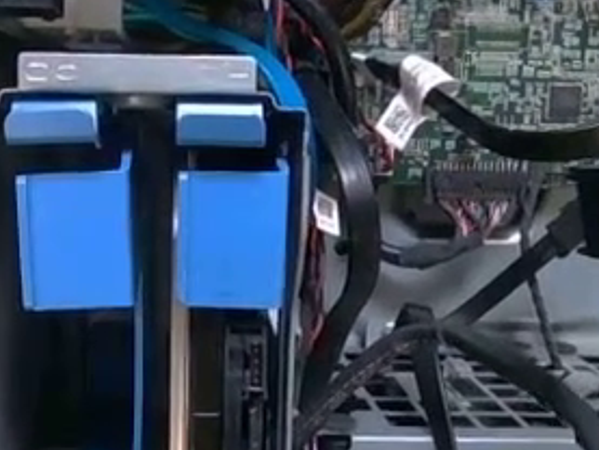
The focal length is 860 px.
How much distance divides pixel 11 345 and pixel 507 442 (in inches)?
5.35

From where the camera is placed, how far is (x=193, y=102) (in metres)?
0.160

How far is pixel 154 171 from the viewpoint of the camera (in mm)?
169

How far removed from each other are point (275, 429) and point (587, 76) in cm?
19.2

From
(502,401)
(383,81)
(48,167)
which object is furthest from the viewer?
(502,401)

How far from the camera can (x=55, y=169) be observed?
0.520 ft

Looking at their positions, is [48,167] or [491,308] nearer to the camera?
[48,167]

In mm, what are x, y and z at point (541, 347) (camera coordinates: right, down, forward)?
(84, 43, 311)

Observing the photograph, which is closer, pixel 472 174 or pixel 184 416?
pixel 184 416

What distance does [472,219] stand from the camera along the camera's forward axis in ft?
0.997

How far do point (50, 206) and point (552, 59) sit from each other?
0.206m

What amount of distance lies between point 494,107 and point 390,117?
0.317 feet

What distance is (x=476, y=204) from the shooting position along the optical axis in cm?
30.5

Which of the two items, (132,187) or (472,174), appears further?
(472,174)

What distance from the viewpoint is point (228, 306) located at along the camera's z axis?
16.4cm

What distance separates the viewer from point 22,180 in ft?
0.508

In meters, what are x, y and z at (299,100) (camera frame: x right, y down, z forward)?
(0.000, -0.029, 0.201)

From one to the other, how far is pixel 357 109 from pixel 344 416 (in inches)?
3.34

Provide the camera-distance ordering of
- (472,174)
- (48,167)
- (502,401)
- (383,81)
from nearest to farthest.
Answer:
(48,167) < (383,81) < (502,401) < (472,174)

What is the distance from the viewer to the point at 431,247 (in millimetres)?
303

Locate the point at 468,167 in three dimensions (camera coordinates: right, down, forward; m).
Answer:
(0.057, -0.019, 0.306)

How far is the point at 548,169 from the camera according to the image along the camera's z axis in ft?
1.019

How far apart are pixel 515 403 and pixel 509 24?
0.127 metres
